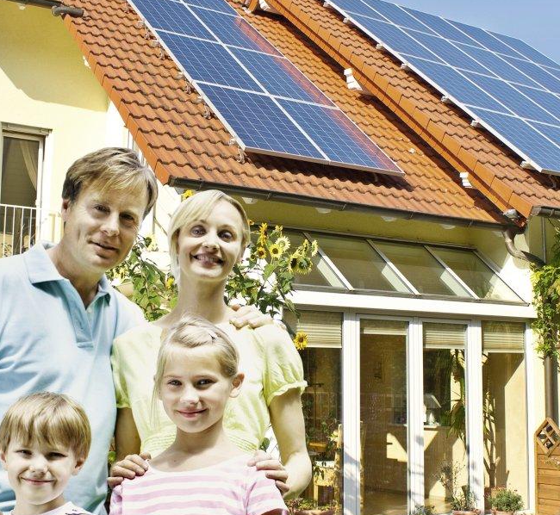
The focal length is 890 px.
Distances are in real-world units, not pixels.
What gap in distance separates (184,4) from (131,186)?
10.5 metres

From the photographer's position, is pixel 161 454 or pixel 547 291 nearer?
pixel 161 454

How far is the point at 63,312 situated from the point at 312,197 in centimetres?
656

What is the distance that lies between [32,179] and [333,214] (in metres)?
3.96

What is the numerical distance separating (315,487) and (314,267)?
2.31 meters

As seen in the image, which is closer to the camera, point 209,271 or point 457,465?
point 209,271

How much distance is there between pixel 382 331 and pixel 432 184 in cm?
202

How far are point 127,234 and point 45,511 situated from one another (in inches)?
32.6

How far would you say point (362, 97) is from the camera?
12.8 metres

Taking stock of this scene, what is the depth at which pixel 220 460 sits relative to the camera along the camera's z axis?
2342mm

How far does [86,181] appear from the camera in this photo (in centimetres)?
255

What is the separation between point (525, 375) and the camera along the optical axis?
36.2ft

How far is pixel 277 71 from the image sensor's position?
1138 centimetres

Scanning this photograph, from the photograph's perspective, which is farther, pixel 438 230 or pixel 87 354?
pixel 438 230

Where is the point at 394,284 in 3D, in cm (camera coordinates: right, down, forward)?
(129, 31, 1005)

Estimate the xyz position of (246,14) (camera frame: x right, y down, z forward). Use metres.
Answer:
(-0.53, -3.92, 14.18)

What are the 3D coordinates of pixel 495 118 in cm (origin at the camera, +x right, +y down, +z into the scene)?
(285, -184, 1171)

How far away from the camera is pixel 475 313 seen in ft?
34.2

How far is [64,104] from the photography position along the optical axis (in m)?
11.2

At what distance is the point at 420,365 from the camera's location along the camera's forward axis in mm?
10247

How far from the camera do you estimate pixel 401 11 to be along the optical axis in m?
15.5
